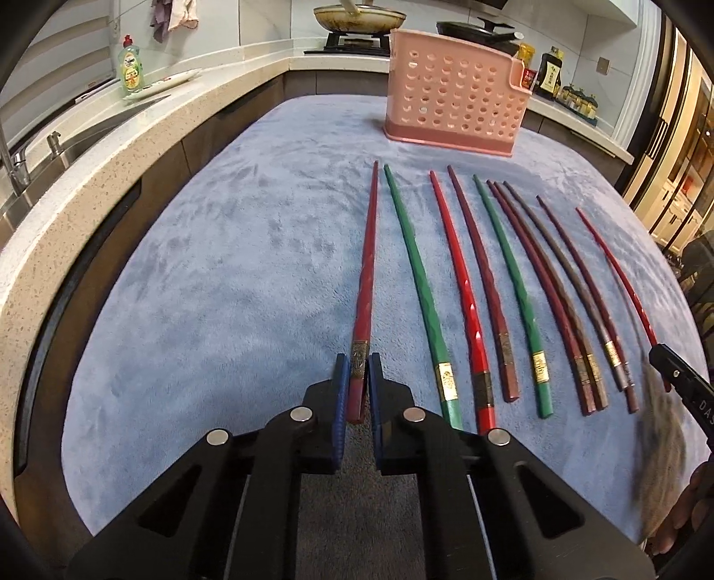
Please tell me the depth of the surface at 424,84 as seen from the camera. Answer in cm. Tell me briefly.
I'd estimate 24 cm.
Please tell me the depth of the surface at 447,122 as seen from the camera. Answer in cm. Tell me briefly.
I'd estimate 28 cm.
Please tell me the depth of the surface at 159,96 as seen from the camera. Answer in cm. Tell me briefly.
I'd estimate 31 cm.
